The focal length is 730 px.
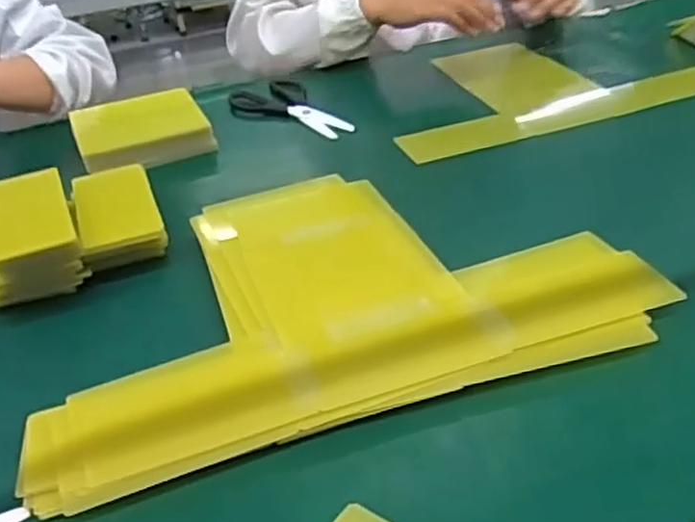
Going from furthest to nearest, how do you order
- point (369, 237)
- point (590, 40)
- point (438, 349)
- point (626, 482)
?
1. point (590, 40)
2. point (369, 237)
3. point (438, 349)
4. point (626, 482)

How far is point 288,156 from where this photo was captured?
92.3 centimetres

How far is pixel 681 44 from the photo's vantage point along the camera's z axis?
1.011 metres

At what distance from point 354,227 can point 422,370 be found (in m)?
0.167

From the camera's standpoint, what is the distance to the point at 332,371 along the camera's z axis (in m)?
0.485

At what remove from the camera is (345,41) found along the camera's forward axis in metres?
0.962

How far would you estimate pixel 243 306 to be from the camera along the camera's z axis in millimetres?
543

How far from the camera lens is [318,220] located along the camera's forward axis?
0.623 meters

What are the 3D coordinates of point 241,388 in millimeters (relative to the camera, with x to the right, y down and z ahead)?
(-70, 84, 478)

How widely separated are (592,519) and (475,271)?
209mm

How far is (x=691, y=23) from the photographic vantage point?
968 mm

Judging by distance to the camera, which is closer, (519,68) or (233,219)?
(233,219)

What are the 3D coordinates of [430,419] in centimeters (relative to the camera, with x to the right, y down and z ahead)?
(5.3, 10.1, 46.6)

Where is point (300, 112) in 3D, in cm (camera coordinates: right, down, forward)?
(-5.6, -17.8, 87.0)

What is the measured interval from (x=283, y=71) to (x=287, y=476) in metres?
0.721

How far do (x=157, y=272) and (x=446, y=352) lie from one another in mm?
276

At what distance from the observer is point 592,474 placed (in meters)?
0.437

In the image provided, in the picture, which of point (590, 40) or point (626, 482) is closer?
point (626, 482)

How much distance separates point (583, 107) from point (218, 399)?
1.993 ft

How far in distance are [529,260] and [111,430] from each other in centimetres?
32.8

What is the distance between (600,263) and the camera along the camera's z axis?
55.4 cm

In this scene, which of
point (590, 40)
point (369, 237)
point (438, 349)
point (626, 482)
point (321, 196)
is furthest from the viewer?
point (590, 40)

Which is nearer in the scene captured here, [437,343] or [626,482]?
[626,482]
